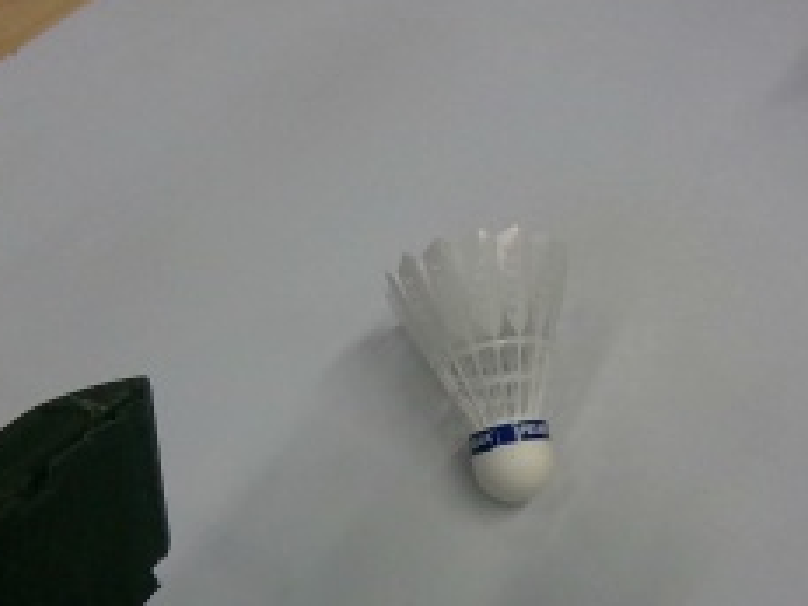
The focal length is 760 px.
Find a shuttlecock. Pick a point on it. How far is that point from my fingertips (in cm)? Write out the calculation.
Where the fingertips would meet: at (530, 433), depth ≈ 11.4 cm
Shuttlecock: at (494, 373), depth ≈ 23.4 cm
Forward = object depth − fingertip depth = 23.4 − 11.4 = 12.0 cm
Right of the fingertips ≈ -0.1 cm
Down from the fingertips ≈ -1.0 cm
Straight-line distance = √(forward² + right² + down²) = √(12.0² + (-0.1)² + (-1.0)²) = 12.0 cm
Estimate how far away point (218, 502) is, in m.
0.250
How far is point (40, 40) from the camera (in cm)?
37.3
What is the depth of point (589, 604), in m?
0.232
